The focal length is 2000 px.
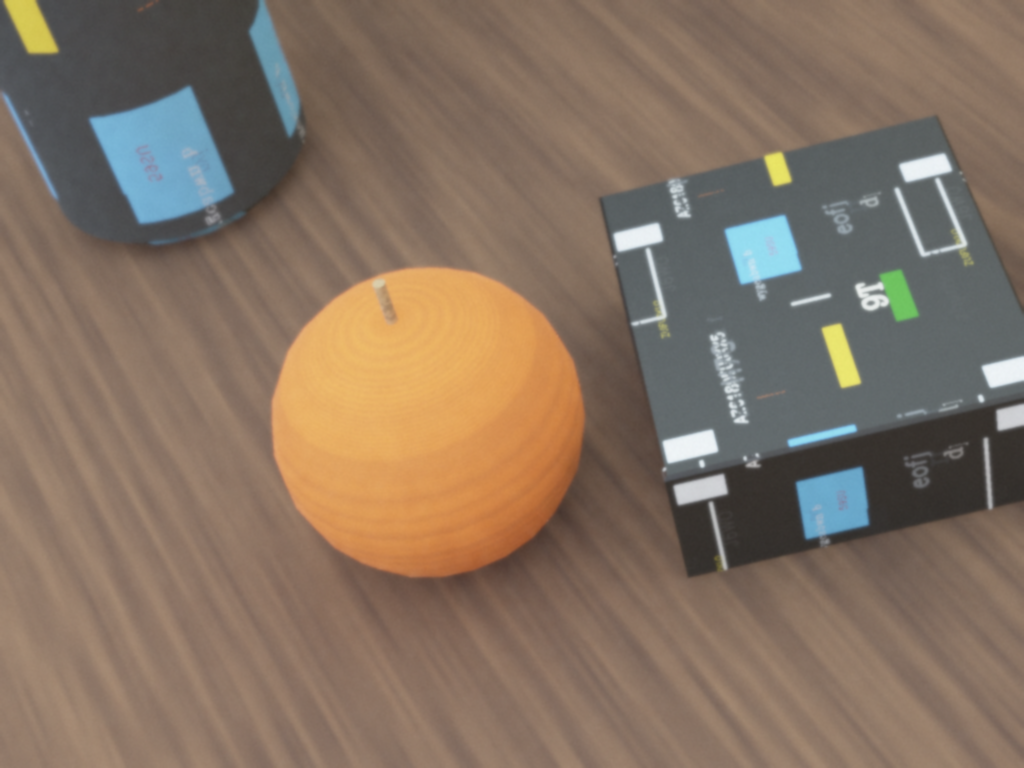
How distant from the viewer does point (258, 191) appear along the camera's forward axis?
510mm

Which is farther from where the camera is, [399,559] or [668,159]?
[668,159]

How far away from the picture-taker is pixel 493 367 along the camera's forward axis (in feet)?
1.260

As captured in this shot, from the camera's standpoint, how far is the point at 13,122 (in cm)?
57.0

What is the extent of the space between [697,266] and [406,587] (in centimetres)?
9.1

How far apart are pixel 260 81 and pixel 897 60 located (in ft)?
0.526

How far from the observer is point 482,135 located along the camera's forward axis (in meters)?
0.519

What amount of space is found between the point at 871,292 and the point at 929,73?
0.376 ft

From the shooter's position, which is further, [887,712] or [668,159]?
[668,159]

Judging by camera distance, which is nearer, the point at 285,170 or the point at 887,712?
the point at 887,712

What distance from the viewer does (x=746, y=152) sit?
492 mm

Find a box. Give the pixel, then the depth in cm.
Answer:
(822, 345), 39.8 cm

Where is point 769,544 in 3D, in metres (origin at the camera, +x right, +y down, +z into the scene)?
(0.052, 0.032, 0.400)

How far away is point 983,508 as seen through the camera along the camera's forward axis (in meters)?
0.400

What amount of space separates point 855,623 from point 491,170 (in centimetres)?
17.3

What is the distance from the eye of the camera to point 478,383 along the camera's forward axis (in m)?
0.382

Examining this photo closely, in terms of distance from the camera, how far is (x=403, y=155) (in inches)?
20.50

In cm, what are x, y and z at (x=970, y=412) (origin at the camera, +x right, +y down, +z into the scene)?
(8.7, 0.5, 37.9)
